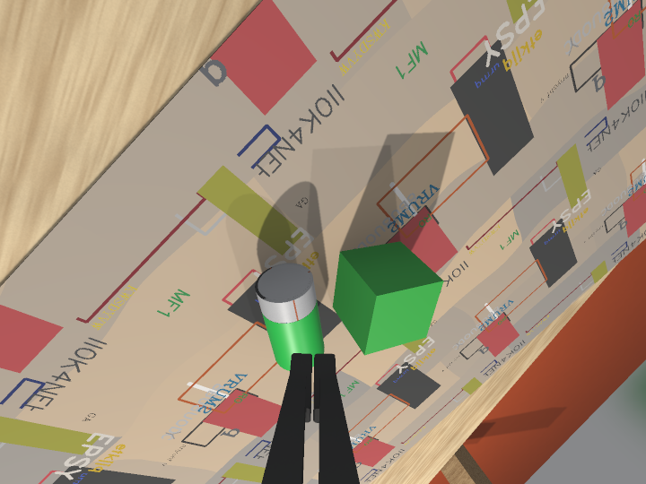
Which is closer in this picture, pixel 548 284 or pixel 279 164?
pixel 279 164

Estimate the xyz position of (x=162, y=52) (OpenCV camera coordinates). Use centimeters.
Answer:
(-6.4, -7.5, 15.5)

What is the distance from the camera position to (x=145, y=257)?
195 millimetres

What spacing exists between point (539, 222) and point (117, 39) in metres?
0.315

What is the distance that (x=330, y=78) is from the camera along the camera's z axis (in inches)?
7.34

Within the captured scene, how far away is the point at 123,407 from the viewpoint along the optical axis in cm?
24.0

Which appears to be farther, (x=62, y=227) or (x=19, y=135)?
(x=62, y=227)

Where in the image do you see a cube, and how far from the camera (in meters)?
[385, 296], 0.214 meters

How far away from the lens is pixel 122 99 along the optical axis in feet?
0.516

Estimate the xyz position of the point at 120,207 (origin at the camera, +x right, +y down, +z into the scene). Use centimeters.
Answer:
(-9.2, -1.6, 17.8)

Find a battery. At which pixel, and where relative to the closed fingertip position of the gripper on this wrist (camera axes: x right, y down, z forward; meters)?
(290, 311), offset (-0.014, -0.008, 0.060)

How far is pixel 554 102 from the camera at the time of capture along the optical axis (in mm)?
256

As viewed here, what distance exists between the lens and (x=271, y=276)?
0.730ft

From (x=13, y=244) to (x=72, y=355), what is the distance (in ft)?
0.232

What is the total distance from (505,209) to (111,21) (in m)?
0.268

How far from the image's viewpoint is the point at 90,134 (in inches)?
6.26

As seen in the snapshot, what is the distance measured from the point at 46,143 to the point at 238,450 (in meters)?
0.263

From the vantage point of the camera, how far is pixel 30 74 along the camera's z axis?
14.2 cm

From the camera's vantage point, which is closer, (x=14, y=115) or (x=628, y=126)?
(x=14, y=115)
